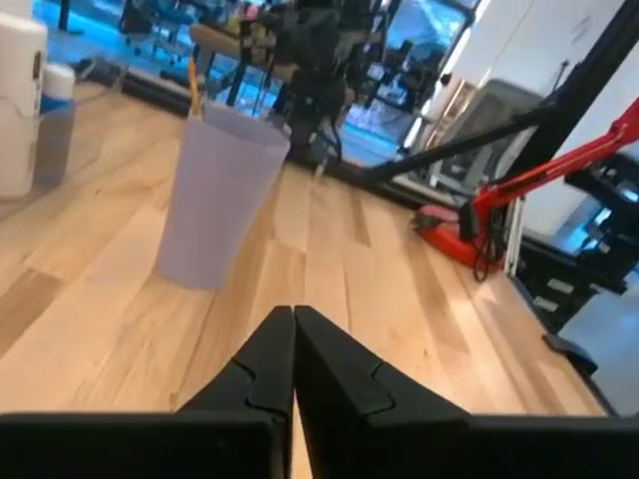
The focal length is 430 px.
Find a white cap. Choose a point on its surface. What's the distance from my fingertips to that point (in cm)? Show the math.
Where the fingertips would meet: at (301, 319), depth ≈ 11.0 cm
White cap: at (59, 81), depth ≈ 35.5 cm
Forward = object depth − fingertip depth = 35.5 − 11.0 = 24.5 cm
Right of the fingertips ≈ -17.7 cm
Down from the fingertips ≈ -15.4 cm
Total distance = √(forward² + right² + down²) = √(24.5² + (-17.7)² + (-15.4)²) = 33.9 cm
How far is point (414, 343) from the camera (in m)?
0.400
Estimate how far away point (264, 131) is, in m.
0.342
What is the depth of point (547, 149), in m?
0.662
